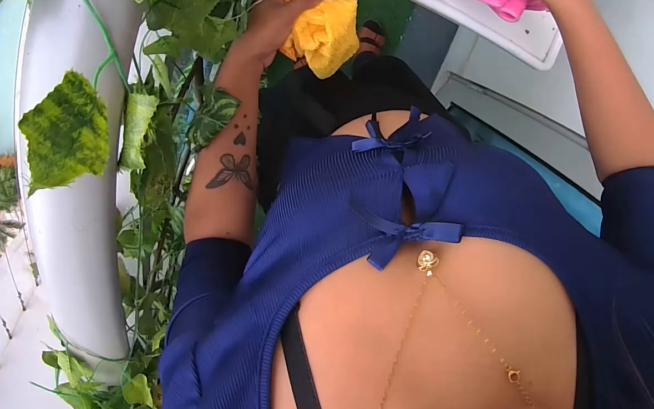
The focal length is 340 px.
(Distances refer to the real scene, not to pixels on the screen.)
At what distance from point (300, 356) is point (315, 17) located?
31.4 centimetres

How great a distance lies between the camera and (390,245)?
19.3 cm

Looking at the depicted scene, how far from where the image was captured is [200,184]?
340 mm

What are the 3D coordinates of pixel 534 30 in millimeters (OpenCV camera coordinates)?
(271, -229, 348)

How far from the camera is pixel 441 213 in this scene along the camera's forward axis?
0.19 meters

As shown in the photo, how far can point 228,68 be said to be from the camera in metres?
0.31

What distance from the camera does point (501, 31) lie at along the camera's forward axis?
349 mm

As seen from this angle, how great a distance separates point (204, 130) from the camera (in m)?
0.32

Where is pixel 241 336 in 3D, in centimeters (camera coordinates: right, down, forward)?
(-5.1, 7.6, 18.3)

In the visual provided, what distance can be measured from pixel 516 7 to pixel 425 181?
198 millimetres

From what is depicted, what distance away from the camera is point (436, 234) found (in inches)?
7.37

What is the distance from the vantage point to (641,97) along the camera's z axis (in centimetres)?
19.6

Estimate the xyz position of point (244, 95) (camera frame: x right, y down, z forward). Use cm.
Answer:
(-8.6, -10.8, 32.8)

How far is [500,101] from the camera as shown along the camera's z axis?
0.92 meters
